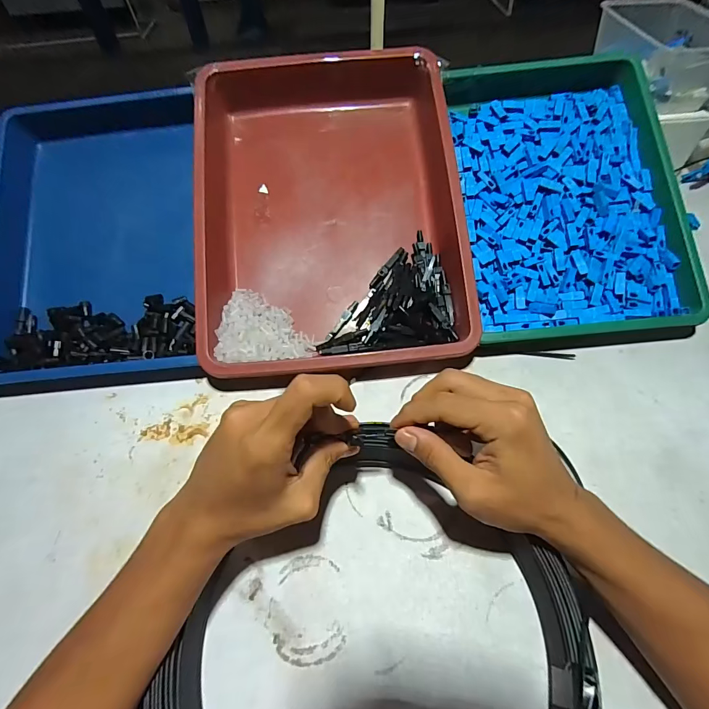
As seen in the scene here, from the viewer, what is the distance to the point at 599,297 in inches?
15.42

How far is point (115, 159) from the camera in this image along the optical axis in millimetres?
463

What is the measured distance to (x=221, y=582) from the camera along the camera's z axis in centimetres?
28.1

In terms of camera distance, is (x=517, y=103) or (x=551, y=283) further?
(x=517, y=103)

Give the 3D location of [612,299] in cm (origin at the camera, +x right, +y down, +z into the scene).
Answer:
(26.4, -5.6, 39.0)

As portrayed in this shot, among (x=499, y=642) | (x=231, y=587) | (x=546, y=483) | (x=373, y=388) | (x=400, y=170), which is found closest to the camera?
(x=546, y=483)

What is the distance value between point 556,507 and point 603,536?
0.04 metres

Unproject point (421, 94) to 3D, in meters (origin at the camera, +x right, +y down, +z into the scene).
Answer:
(0.075, -0.291, 0.426)

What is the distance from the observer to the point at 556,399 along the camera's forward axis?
36.4cm

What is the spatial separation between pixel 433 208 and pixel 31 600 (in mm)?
490

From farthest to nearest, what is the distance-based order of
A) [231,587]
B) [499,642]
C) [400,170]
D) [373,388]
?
[400,170]
[373,388]
[231,587]
[499,642]

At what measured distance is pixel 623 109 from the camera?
17.03 inches

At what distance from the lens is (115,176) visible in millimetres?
465

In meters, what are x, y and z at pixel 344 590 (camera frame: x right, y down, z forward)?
(-0.007, 0.171, 0.276)

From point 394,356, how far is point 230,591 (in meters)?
0.23

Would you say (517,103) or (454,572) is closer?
(454,572)

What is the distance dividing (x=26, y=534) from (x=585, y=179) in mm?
623

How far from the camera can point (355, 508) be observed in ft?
1.01

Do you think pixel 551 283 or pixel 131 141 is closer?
pixel 551 283

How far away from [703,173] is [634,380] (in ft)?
1.15

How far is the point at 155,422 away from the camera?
36.3cm

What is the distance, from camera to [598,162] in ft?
1.38

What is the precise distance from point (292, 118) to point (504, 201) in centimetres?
27.0
